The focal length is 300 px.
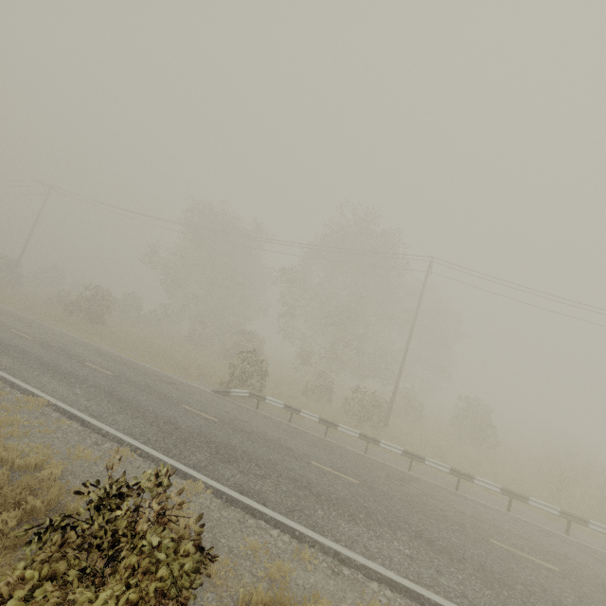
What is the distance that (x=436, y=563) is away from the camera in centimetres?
739

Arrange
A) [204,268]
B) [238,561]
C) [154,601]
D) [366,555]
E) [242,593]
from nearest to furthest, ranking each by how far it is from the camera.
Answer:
[154,601] → [242,593] → [238,561] → [366,555] → [204,268]

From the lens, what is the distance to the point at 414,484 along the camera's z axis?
1190 cm

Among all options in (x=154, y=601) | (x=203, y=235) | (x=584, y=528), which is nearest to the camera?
(x=154, y=601)

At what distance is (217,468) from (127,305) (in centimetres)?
3122

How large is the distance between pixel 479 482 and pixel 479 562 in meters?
5.78

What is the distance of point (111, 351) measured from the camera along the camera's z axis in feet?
61.0

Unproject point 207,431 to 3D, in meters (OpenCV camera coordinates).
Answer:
(-3.44, 4.64, 10.95)

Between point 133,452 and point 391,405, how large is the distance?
51.2 ft

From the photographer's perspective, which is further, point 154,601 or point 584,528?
point 584,528

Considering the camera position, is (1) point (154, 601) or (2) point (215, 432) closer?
(1) point (154, 601)

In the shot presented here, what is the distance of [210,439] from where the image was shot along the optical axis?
408 inches

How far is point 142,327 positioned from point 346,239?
23051 millimetres

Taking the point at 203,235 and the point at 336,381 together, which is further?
the point at 336,381

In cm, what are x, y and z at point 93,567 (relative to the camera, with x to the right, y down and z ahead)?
(-244, 308, 353)

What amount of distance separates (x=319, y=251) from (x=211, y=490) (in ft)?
81.6

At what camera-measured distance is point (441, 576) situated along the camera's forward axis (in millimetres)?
7020

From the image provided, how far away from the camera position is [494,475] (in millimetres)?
16156

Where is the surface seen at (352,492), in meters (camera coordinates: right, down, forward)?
(1.57, 6.01, 9.59)
